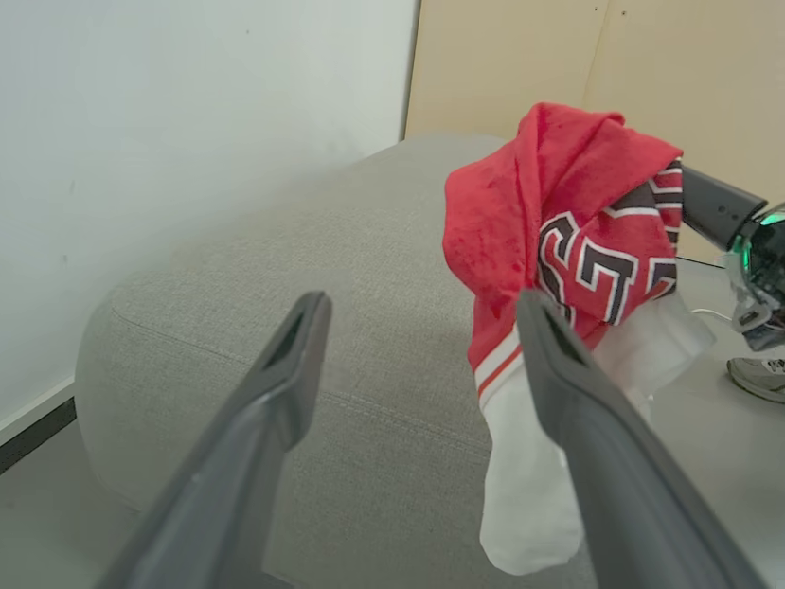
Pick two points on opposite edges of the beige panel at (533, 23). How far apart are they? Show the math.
Actual size ≈ 52.2 cm
Opposite edges: (421, 9), (600, 32)
Size in the image = √((600 − 421)² + (32 − 9)²) = 180 px
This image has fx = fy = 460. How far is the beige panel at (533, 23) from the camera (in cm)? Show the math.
Depth = focal length × actual size ÷ size in the image = 460 × 52.2 ÷ 180 = 133.4 cm
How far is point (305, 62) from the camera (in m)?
1.000
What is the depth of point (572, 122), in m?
0.223
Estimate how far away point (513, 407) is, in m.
0.206
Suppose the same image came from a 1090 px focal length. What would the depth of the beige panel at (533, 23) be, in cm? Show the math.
Depth = focal length × actual size ÷ size in the image = 1090 × 52.2 ÷ 180 = 316.1 cm
